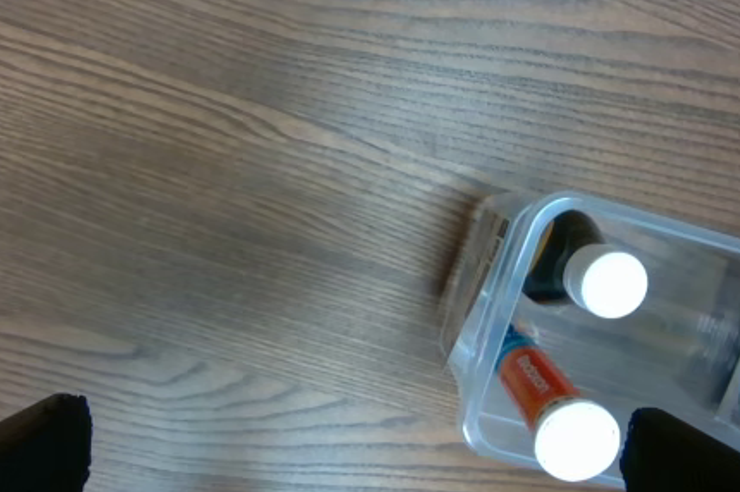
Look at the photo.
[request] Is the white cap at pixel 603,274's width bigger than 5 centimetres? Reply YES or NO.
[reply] NO
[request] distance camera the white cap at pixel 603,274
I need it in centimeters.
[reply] 24 centimetres
